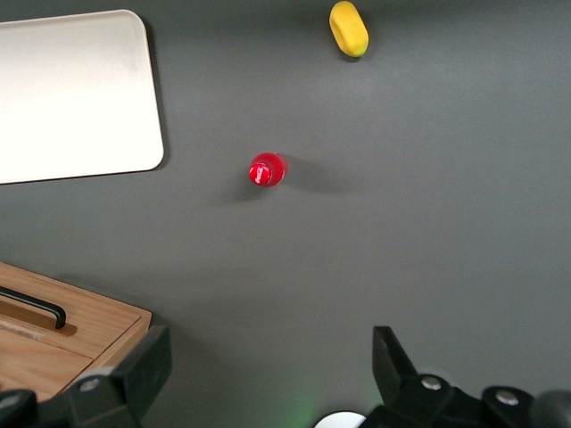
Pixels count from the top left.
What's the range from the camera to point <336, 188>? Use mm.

621 mm

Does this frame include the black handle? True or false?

true

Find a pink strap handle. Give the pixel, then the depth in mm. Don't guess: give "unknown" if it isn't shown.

unknown

